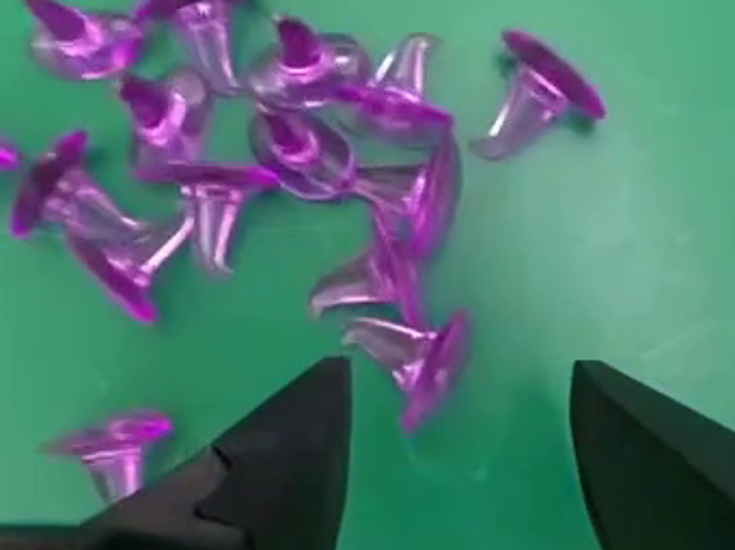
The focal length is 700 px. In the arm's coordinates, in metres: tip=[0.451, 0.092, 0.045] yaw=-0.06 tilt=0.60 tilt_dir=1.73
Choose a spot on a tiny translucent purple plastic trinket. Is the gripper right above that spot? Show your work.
Tiny translucent purple plastic trinket: pixel (552, 91)
Going straight down, the gripper lands at: (469, 395)
Offset right in the image ≈ 0.017 m
Offset up in the image ≈ 0.056 m
Image right, in the arm's axes = (cos(yaw), sin(yaw)) = (cos(-0.06), sin(-0.06)) = (0.998, -0.060)
Image up, in the arm's axes = (-sin(yaw), cos(yaw)) = (0.060, 0.998)
Move = offset right × image right + offset up × image up = 0.017 × (0.998, -0.060) + 0.056 × (0.060, 0.998) = (0.020, 0.055) m
New position = tip + move = (0.451, 0.092) + (0.020, 0.055) = (0.471, 0.147) m
Distance to move = √(0.020² + 0.055²) = 0.059 m
Lined up (within 0.02 m)? 0.059 ≥ 0.02, so no
